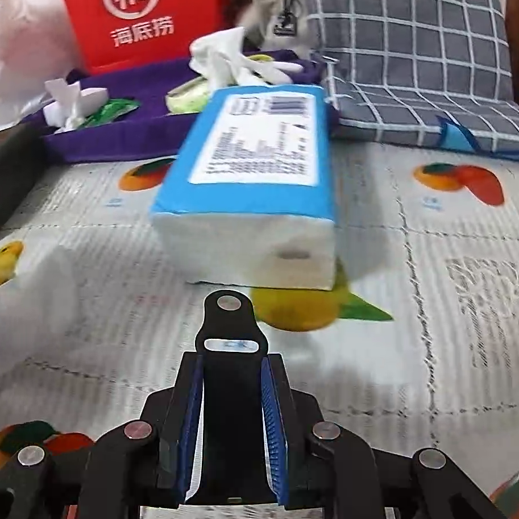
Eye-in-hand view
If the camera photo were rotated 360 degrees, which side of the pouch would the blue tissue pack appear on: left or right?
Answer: Right
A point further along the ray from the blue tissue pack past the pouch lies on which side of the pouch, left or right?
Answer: Left
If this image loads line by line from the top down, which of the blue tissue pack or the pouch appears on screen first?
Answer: The blue tissue pack
